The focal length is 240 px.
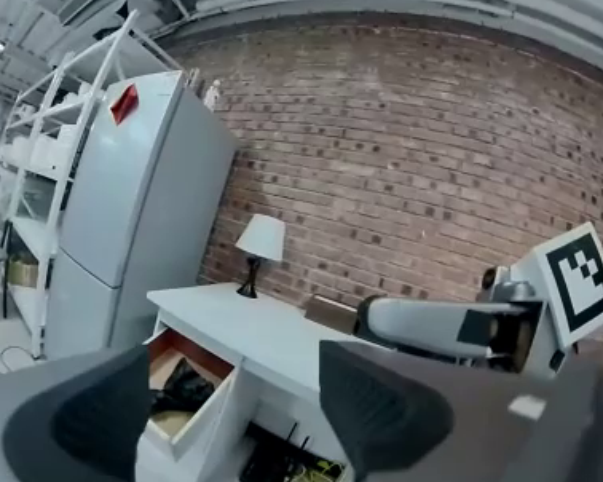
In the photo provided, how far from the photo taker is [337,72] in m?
1.215

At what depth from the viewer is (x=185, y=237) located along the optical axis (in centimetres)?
101.1

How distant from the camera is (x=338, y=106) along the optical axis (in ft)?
3.922

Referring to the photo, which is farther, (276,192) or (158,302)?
(276,192)

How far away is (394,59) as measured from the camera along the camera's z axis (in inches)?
45.40

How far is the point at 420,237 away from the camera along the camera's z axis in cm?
106.8

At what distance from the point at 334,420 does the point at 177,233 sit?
1.031 m

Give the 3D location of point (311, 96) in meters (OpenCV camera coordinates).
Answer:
(0.084, -0.798, 1.232)

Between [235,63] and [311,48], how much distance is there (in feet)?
1.766

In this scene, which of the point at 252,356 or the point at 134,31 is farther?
the point at 134,31

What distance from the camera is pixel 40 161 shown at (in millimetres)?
935

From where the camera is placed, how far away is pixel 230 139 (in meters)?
1.137

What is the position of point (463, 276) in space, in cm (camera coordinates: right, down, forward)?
(72.1, 16.0, 101.9)

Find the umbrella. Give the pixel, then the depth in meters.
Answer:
(187, 391), 0.544 meters

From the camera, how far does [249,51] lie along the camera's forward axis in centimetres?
136.8

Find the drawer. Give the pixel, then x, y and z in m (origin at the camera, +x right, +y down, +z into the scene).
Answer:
(203, 420), at (-0.234, 0.481, 0.520)

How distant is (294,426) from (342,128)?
4.849 feet

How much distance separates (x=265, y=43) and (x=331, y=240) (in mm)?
1392
